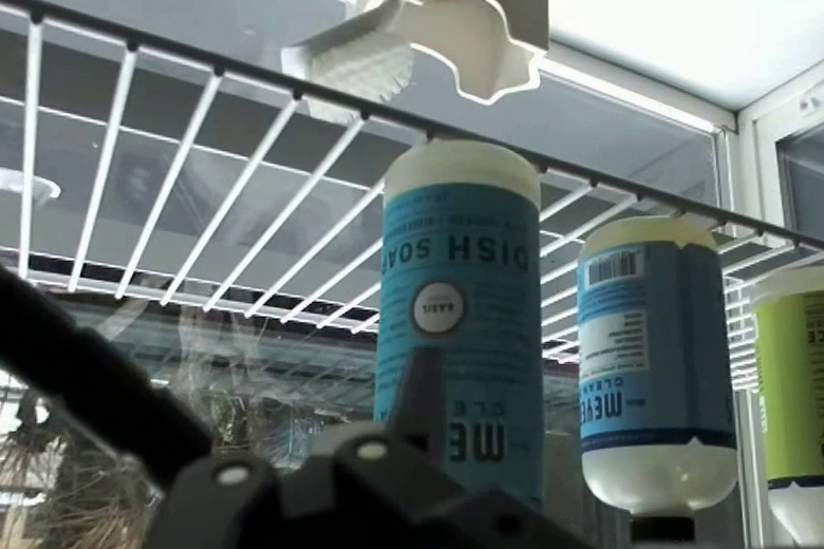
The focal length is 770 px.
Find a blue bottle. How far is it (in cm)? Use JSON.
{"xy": [656, 330], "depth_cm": 32.7}
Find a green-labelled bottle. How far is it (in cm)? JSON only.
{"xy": [820, 374], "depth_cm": 39.5}
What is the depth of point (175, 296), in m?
0.480
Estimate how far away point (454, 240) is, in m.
0.272
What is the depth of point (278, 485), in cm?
11.1
